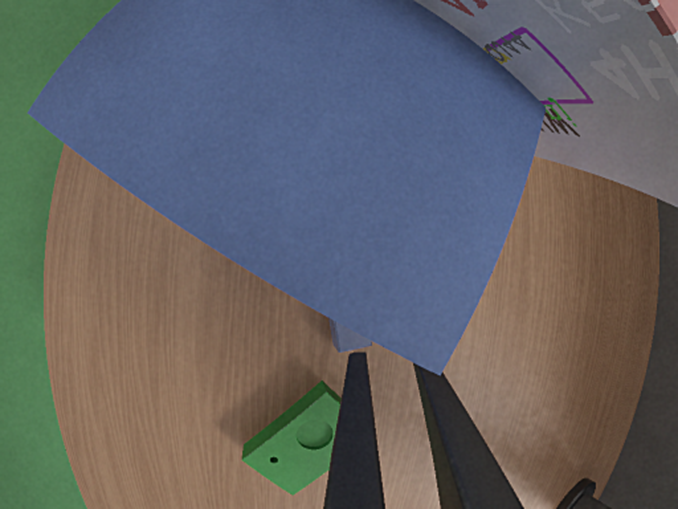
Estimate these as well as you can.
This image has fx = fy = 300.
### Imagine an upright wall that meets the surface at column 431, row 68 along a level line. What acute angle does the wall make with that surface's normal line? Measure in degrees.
Around 0 degrees

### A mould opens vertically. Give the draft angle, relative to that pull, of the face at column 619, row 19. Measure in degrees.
Around 31 degrees

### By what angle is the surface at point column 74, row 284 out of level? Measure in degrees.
Around 0 degrees

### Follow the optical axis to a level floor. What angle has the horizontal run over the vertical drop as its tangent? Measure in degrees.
Around 12 degrees

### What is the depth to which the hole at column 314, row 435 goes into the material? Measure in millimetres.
Around 4 mm

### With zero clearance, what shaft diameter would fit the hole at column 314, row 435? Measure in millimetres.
Around 23 mm

